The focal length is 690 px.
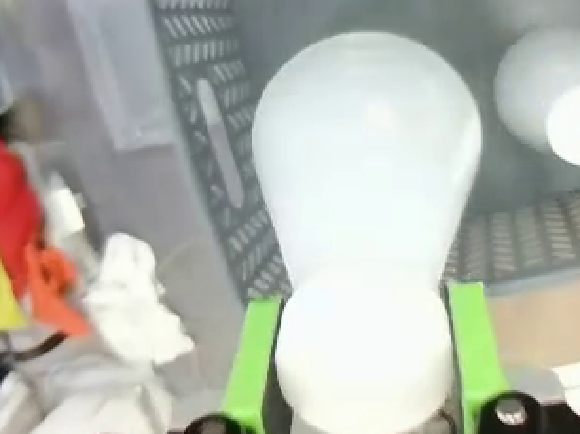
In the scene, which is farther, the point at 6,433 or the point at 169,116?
the point at 6,433

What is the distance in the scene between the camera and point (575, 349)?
0.498 meters

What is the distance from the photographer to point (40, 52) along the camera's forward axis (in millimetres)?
1512

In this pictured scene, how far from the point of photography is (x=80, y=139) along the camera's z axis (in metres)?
1.552

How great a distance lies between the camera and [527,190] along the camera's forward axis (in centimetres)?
46.5

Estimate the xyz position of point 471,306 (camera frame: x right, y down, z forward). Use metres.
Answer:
(0.036, 0.018, 0.135)

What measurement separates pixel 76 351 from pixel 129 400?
0.192 meters

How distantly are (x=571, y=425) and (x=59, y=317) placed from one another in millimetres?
1537

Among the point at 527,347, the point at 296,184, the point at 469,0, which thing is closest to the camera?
the point at 296,184

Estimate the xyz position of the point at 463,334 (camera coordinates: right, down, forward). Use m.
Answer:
(0.033, 0.023, 0.128)

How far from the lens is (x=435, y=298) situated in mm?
133

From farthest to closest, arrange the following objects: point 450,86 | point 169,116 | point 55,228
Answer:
point 55,228, point 169,116, point 450,86

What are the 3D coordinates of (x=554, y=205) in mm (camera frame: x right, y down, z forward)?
(181, -5, 448)

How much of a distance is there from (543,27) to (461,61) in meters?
0.060

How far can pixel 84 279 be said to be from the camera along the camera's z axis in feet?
4.949

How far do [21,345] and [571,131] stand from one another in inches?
62.18

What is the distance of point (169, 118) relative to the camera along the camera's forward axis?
38.7 cm

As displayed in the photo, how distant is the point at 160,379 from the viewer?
67.09 inches

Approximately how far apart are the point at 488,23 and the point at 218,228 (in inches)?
8.76

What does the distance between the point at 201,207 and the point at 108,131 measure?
3.928ft

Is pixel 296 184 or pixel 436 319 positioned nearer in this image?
pixel 436 319

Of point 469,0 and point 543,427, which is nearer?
point 543,427

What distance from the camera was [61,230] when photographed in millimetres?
1474
